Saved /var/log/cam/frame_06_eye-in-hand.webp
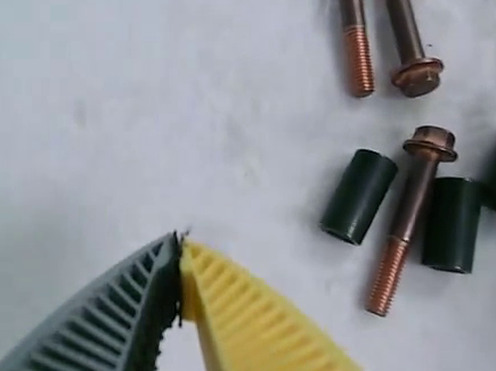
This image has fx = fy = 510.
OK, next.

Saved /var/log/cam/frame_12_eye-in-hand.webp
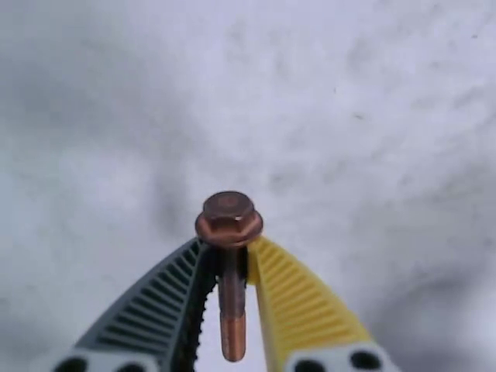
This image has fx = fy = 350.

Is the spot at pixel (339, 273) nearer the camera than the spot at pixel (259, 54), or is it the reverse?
The spot at pixel (259, 54).
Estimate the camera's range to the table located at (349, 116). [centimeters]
13.9 cm.
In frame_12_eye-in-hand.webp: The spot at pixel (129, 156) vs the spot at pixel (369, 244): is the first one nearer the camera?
Yes.
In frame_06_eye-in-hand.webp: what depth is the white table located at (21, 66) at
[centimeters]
23.0 cm.
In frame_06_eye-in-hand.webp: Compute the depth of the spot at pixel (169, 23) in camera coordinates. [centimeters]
23.2 cm.
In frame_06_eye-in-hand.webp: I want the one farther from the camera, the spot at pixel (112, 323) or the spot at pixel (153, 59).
The spot at pixel (153, 59).
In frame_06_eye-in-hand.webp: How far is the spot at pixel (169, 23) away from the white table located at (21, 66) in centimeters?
7.1 cm.
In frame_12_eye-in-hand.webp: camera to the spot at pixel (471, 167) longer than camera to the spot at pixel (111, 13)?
Yes.
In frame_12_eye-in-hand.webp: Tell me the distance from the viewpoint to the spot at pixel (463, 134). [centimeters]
14.3 cm.
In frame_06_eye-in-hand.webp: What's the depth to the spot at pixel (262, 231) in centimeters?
21.1 cm.
